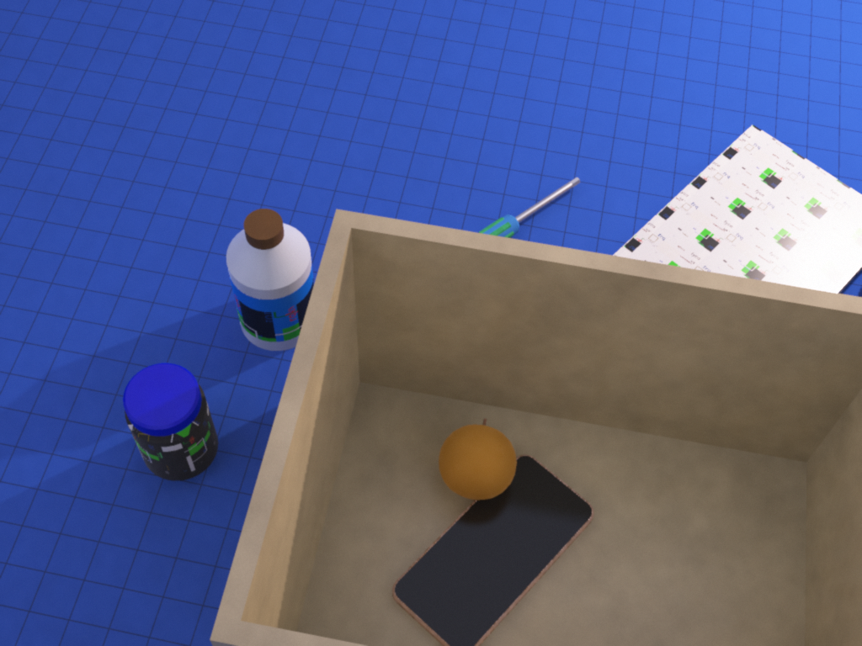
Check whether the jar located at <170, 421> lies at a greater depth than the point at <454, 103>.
no
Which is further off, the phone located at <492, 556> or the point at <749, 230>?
Of the phone located at <492, 556> and the point at <749, 230>, the more remote from the camera is the point at <749, 230>.
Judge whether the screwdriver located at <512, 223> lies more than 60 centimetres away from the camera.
yes
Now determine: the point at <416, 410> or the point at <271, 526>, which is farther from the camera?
Between the point at <416, 410> and the point at <271, 526>, the greater distance from the camera belongs to the point at <416, 410>.
